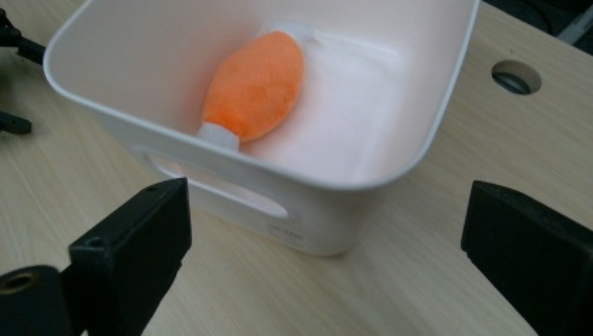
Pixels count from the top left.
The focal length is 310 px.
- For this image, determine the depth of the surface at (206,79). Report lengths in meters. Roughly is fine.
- about 0.29 m
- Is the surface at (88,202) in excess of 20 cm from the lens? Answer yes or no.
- yes
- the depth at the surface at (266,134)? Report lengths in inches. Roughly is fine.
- about 12 in
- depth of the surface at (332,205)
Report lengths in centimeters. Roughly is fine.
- about 13 cm
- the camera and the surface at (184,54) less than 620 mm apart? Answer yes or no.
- yes
